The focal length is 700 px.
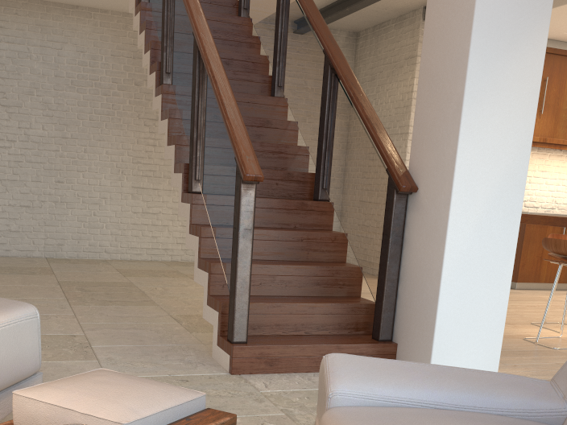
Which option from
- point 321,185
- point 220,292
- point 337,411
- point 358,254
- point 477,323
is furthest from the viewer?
point 321,185

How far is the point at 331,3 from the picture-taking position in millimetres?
8554

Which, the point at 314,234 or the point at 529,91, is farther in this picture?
the point at 314,234

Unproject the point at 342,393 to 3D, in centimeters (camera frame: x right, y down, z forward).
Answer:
(16, 48, 186)

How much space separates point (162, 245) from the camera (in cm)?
905

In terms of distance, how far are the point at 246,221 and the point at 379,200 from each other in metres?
0.93

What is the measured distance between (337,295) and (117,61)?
5411mm

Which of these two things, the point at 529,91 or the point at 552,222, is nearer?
the point at 529,91

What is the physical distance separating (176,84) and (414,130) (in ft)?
6.42

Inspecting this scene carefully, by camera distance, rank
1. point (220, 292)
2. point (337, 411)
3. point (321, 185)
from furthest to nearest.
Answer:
point (321, 185) > point (220, 292) > point (337, 411)

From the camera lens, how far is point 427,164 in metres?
3.90

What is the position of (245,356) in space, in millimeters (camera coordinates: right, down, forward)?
(-203, 756, 3678)

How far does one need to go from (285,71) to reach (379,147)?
1817 millimetres

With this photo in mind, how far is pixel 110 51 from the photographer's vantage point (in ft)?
28.7

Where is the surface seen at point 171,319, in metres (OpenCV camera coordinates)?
(-0.82, 0.78, 5.10)

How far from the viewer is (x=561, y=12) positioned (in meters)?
7.42

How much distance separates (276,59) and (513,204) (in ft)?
8.73

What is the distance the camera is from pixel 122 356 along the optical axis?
3883 mm

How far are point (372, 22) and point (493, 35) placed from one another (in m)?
5.80

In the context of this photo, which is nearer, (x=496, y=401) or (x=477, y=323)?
(x=496, y=401)

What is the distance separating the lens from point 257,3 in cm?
648

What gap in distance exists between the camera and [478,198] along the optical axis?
373 centimetres

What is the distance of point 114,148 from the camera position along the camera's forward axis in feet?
28.8
